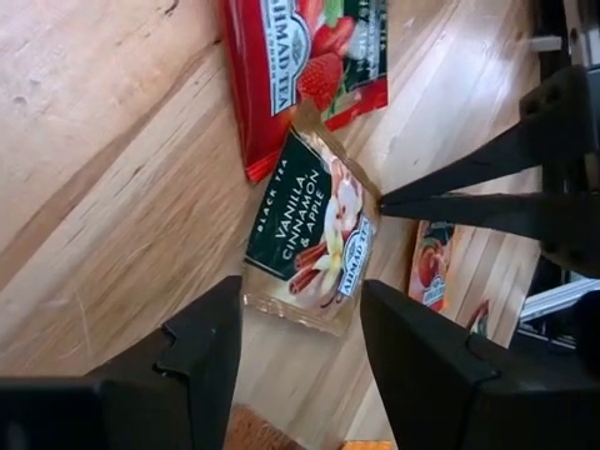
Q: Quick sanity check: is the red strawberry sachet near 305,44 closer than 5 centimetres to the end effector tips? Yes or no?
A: No.
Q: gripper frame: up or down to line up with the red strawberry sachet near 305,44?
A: Up.
